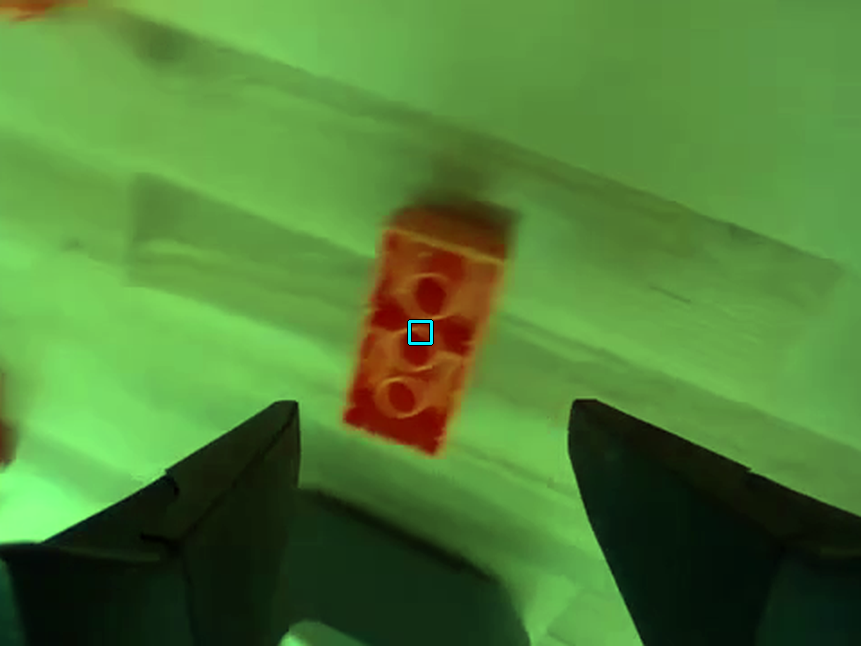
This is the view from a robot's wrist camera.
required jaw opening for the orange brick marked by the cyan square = 0.031 m.
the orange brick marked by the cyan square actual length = 0.068 m.
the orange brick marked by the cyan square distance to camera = 0.148 m.
